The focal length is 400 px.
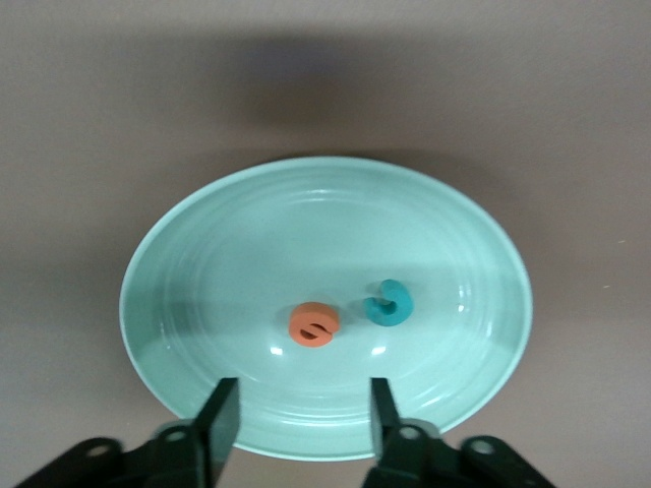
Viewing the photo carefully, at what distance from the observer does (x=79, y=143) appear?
16.2 centimetres

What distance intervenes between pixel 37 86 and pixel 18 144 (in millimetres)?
28

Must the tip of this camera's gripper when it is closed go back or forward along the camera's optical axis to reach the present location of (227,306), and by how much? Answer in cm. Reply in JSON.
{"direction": "forward", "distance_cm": 3.9}

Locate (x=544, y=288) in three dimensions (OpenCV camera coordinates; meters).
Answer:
(0.116, 0.021, 0.210)

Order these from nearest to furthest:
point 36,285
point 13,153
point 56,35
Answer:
point 56,35, point 13,153, point 36,285

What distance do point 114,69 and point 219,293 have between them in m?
0.106

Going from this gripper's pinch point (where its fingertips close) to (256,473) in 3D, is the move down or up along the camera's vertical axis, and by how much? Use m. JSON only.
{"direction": "down", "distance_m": 0.111}

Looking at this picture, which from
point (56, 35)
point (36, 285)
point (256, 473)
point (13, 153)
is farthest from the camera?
point (256, 473)

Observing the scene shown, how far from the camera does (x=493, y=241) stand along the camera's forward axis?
0.169m

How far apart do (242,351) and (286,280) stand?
5.6 centimetres

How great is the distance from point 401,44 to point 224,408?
0.146 m

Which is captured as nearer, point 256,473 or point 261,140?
point 261,140

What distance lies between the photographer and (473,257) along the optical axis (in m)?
0.183

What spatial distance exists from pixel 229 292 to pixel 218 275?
0.012 metres

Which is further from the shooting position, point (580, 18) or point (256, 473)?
point (256, 473)

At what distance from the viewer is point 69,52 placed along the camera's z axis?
0.473 ft

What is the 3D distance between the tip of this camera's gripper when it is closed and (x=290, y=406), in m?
0.087

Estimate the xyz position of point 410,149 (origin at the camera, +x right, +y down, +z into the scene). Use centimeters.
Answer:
(3.5, -4.2, 16.7)

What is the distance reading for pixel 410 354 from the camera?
0.732 feet

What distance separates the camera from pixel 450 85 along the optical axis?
0.504 feet

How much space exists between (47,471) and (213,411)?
0.045 m

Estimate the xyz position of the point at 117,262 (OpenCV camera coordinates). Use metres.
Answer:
(-0.105, 0.007, 0.195)

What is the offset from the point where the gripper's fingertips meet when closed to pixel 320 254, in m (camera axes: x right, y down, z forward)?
(0.007, -0.059, 0.023)

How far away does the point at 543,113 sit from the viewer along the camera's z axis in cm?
16.0

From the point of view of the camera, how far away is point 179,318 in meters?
0.201

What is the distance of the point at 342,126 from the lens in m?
0.161

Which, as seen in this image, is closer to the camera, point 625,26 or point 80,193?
point 625,26
